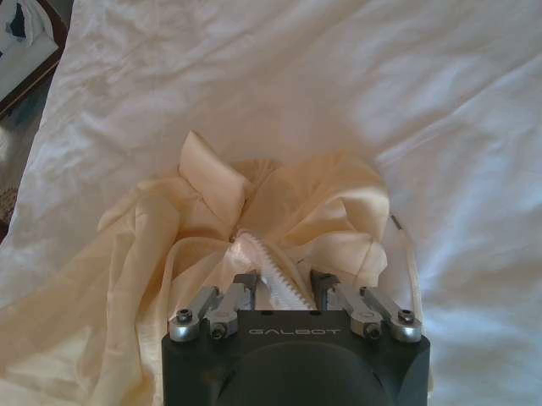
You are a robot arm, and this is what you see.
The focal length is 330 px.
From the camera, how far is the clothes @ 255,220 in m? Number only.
0.313
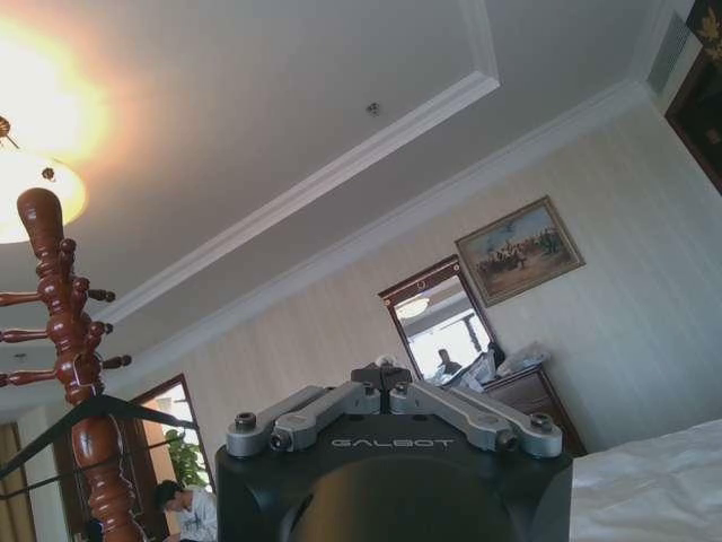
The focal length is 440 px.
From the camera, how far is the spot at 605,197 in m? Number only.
3.322
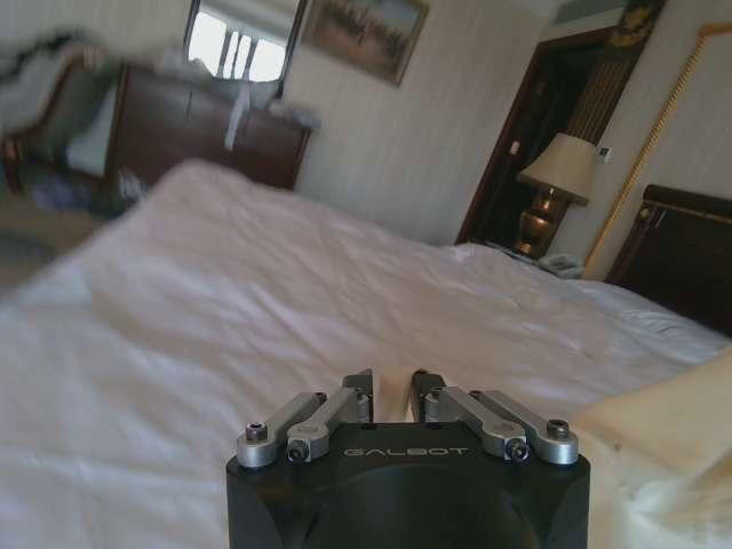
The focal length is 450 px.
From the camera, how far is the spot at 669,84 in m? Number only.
2.365
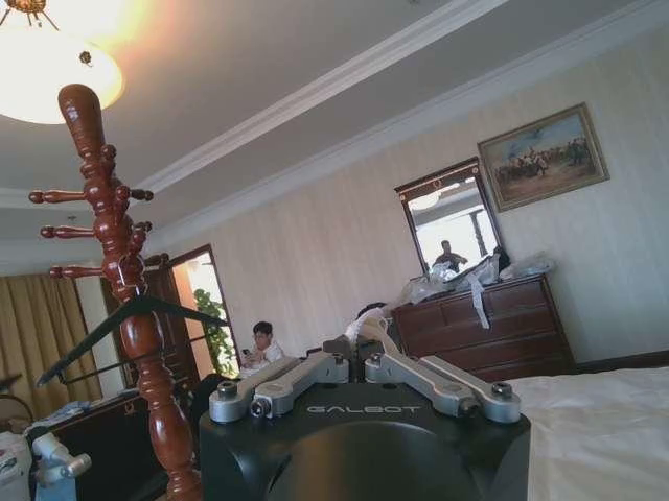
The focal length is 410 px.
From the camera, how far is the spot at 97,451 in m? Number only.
2.852
